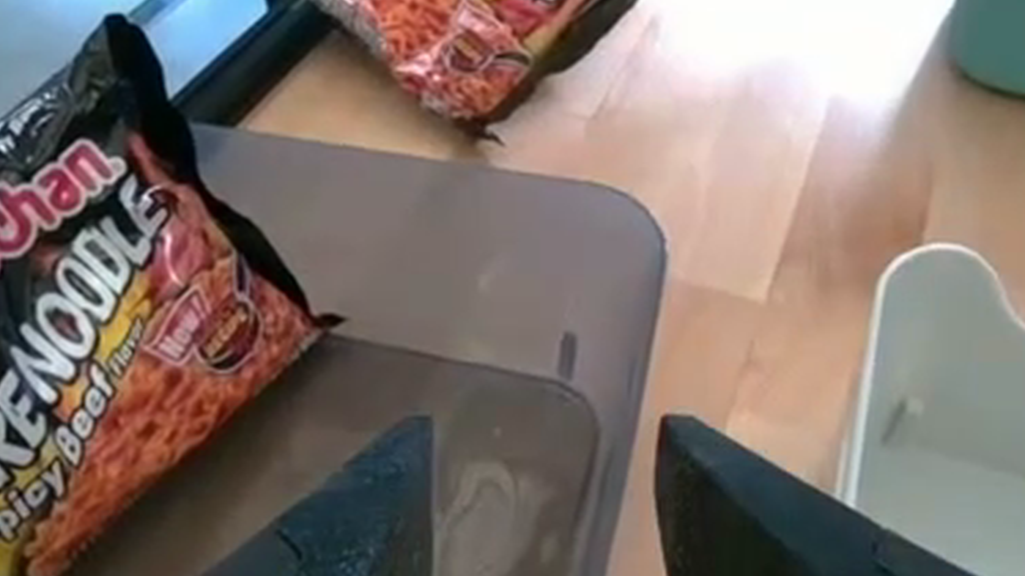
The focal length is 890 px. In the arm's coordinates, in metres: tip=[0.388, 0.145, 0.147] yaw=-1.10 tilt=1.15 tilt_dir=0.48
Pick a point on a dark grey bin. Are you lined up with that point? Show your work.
Dark grey bin: at (480, 341)
Where the gripper would land if lowered vertically: below the image
Gap right in the image ≈ -0.007 m
Gap up in the image ≈ 0.138 m
Image right, in the arm's axes = (cos(yaw), sin(yaw)) = (cos(-1.10), sin(-1.10)) = (0.454, -0.891)
Image up, in the arm's axes = (-sin(yaw), cos(yaw)) = (0.891, 0.454)
Move = gap right · image right + gap up · image up = -0.007 · (0.454, -0.891) + 0.138 · (0.891, 0.454) = (0.120, 0.069) m
New position = tip + move = (0.388, 0.145) + (0.120, 0.069) = (0.508, 0.214) m
Distance to move = √(0.120² + 0.069²) = 0.138 m
Lined up (within 0.02 m)? 0.138 ≥ 0.02, so no
